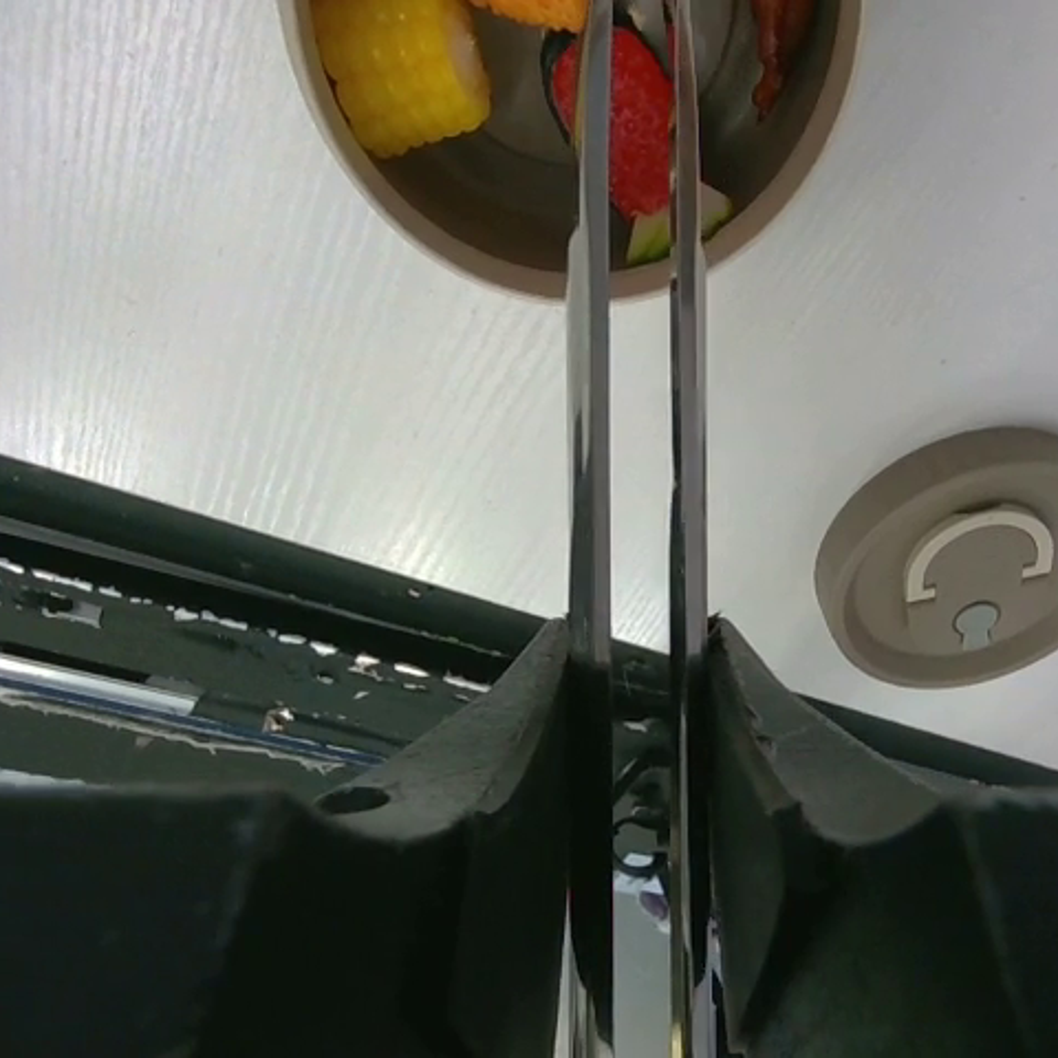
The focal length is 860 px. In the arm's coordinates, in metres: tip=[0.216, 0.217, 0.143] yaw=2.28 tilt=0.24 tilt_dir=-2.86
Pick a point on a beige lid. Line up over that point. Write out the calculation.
Beige lid: pixel (986, 545)
Spot straight below the gripper: (594, 311)
Error right in the image ≈ 0.137 m
Error up in the image ≈ -0.089 m
Image right, in the arm's axes = (cos(yaw), sin(yaw)) = (cos(2.28), sin(2.28)) = (-0.651, 0.759)
Image up, in the arm's axes = (-sin(yaw), cos(yaw)) = (-0.759, -0.651)
Move = error right · image right + error up · image up = 0.137 · (-0.651, 0.759) + (-0.089) · (-0.759, -0.651) = (-0.022, 0.162) m
New position = tip + move = (0.216, 0.217) + (-0.022, 0.162) = (0.194, 0.379) m
Length of the move = √((-0.022)² + 0.162²) = 0.163 m
Lined up to begin with (within 0.02 m)? 0.163 ≥ 0.02, so no
